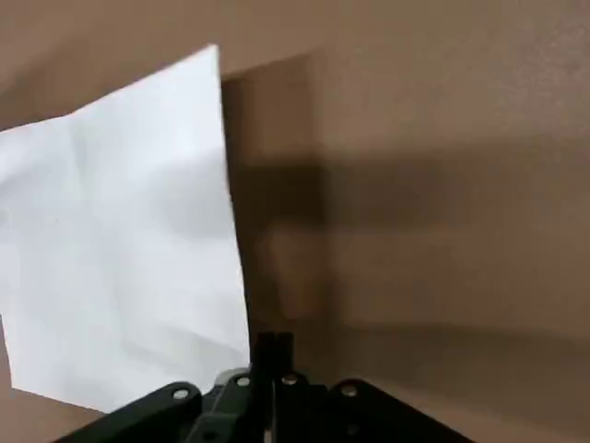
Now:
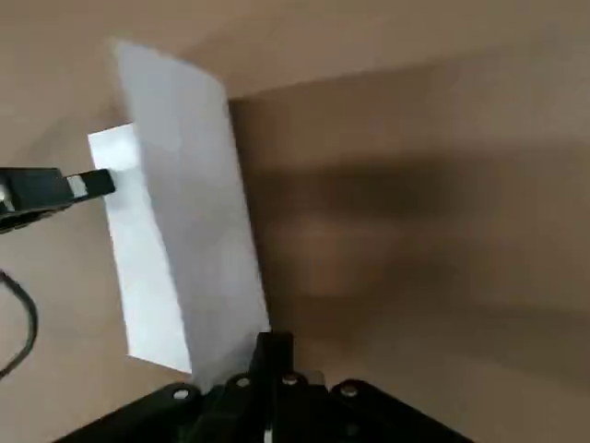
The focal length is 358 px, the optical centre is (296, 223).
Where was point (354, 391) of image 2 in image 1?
on the gripper
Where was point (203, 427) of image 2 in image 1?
on the gripper
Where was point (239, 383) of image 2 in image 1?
on the gripper
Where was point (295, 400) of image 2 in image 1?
on the gripper
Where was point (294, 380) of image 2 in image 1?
on the gripper
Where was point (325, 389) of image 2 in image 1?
on the gripper
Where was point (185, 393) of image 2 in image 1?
on the gripper
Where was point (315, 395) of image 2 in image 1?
on the gripper
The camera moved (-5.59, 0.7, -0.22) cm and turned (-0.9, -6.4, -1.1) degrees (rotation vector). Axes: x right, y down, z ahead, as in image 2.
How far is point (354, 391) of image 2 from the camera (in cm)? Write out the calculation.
Same point in image 1: it moves with the camera, so can't triangulate
Depth by eye ≈ 10.1 cm
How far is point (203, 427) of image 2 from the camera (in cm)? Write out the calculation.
Same point in image 1: it moves with the camera, so can't triangulate
Depth by eye ≈ 8.1 cm
